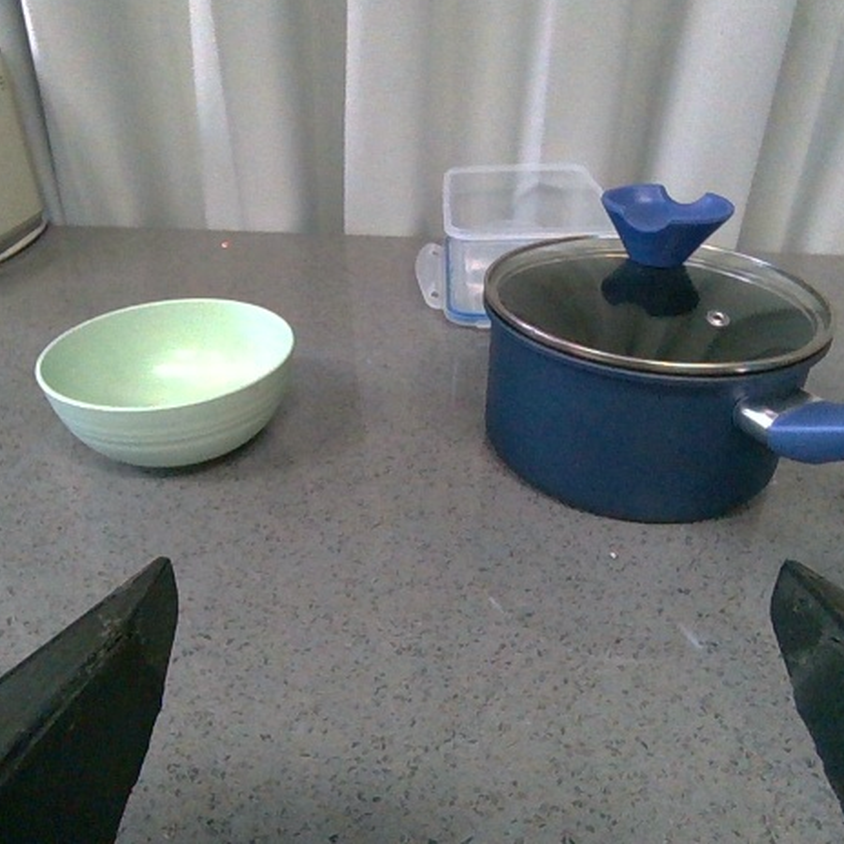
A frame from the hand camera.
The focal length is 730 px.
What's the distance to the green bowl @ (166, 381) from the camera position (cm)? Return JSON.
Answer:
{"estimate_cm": 43.2}
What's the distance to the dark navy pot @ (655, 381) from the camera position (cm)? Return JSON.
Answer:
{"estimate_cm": 29.3}
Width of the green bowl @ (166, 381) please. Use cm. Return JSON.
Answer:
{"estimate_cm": 12.0}
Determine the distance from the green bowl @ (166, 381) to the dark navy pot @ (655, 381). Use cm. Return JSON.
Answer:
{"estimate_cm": 28.0}
